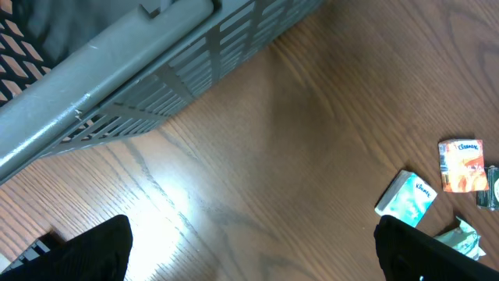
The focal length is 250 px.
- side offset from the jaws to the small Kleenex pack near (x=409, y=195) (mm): 219 to the right
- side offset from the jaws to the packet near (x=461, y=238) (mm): 299 to the right
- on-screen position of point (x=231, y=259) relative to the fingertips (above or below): below
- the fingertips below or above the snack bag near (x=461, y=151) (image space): below
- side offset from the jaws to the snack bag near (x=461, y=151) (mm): 297 to the right
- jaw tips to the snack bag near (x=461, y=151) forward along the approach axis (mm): 241
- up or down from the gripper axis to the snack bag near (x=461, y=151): down
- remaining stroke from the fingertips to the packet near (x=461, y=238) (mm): 189
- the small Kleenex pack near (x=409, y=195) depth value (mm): 347
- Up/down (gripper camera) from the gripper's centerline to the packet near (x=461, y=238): down
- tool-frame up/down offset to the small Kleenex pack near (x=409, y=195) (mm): 148 down
